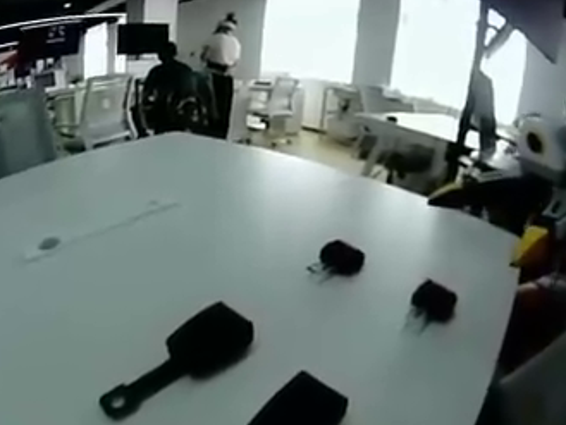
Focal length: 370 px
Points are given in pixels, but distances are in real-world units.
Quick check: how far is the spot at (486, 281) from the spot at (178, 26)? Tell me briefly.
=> Close to 712.8 cm.
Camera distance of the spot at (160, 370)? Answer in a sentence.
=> That's 28.2 cm.
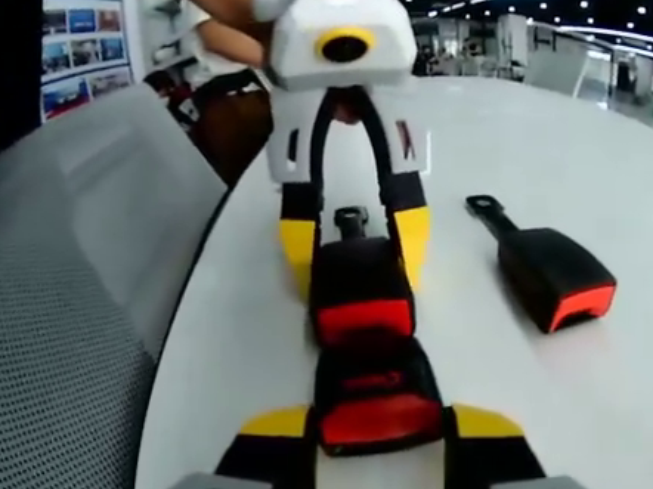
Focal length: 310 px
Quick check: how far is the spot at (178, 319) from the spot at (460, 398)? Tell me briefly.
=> Close to 18.7 cm.
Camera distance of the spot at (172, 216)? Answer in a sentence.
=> That's 28.5 cm.
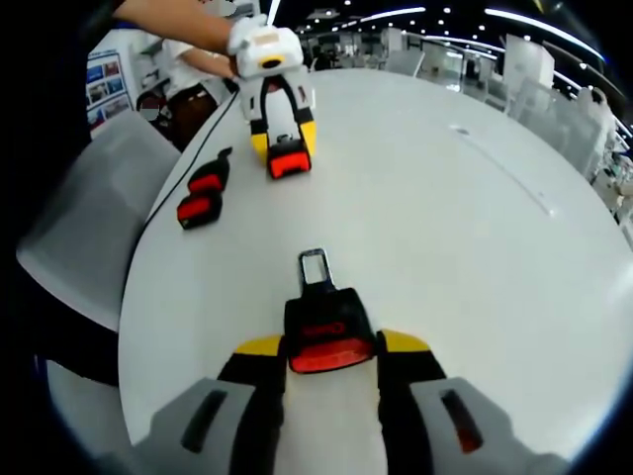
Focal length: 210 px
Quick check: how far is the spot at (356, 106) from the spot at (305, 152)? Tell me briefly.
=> Close to 33.3 cm.
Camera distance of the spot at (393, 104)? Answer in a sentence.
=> That's 44.4 cm.
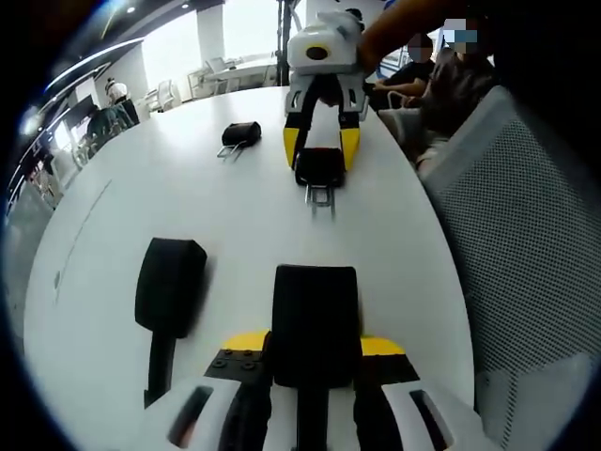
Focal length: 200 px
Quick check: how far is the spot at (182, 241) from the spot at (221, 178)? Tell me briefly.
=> Close to 11.1 cm.
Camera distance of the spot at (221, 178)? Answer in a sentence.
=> That's 21.0 cm.
